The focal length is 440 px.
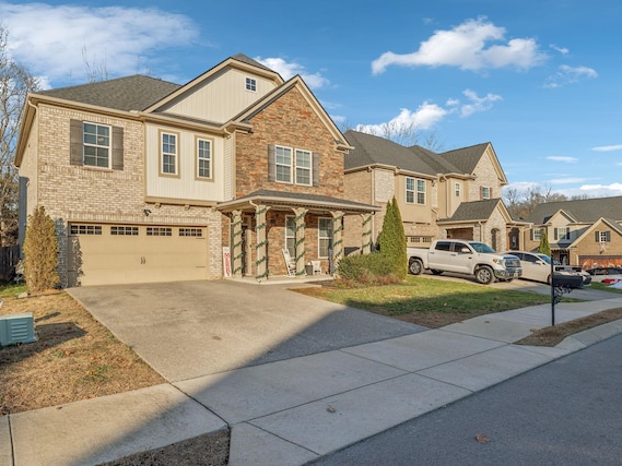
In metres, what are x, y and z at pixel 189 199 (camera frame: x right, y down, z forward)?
(-4.70, -1.31, 16.76)

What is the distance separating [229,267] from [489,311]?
9984mm

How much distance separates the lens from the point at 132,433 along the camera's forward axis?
417 centimetres

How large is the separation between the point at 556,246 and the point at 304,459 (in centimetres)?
4949

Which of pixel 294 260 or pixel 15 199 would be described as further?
pixel 15 199

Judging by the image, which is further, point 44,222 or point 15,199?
point 15,199

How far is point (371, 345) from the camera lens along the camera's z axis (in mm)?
8189

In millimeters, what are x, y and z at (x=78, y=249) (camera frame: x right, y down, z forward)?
(-7865, 552, 14515)

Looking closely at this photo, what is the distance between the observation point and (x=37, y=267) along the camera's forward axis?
513 inches

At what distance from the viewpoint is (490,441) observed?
4.25 meters

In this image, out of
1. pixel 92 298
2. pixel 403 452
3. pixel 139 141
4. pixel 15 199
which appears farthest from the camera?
pixel 15 199

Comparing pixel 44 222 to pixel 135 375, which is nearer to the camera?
pixel 135 375

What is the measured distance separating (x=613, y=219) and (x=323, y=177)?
39073 millimetres

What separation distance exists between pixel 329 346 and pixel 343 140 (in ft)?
49.0

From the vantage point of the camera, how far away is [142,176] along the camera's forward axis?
15725 millimetres

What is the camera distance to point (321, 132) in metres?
20.7

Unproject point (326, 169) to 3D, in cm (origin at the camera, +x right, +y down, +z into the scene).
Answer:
(73, -304, 2090)

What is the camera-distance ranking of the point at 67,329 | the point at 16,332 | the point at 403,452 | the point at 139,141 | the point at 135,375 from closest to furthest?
the point at 403,452
the point at 135,375
the point at 16,332
the point at 67,329
the point at 139,141

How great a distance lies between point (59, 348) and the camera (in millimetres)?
7030

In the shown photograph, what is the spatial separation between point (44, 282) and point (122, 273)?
104 inches

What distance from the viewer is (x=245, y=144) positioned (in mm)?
17872

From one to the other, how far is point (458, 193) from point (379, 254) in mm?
16720

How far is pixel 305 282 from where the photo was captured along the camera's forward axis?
1684 centimetres
